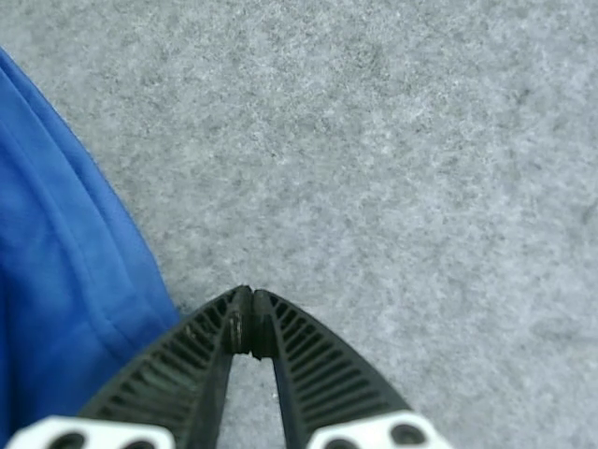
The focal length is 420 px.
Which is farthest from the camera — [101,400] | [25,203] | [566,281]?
[566,281]

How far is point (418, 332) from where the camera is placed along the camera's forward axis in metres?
0.156

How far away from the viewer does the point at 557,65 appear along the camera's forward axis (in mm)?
181

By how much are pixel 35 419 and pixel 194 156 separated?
0.351ft

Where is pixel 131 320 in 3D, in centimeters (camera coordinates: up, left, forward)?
(-2.9, 5.3, 12.8)

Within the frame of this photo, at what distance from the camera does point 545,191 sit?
0.168 meters

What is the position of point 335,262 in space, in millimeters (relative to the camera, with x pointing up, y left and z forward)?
(-15, -12, 163)

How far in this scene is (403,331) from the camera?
157mm

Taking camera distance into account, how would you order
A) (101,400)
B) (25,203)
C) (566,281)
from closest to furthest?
(101,400), (25,203), (566,281)

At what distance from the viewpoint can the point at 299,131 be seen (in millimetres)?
177

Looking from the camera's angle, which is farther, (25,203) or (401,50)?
(401,50)

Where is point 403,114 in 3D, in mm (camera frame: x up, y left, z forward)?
(46, -41, 178)

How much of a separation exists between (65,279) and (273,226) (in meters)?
0.073

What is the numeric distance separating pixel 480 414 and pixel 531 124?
116 mm

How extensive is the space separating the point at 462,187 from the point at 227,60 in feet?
0.373

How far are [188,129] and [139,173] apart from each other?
0.089 ft

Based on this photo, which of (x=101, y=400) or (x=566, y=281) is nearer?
(x=101, y=400)

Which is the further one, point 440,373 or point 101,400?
point 440,373

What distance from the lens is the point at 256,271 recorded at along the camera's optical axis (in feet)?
0.534

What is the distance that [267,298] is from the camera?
0.122 m

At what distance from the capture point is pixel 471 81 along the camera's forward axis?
0.593ft

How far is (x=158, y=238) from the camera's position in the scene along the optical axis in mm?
166

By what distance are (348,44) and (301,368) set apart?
146 millimetres
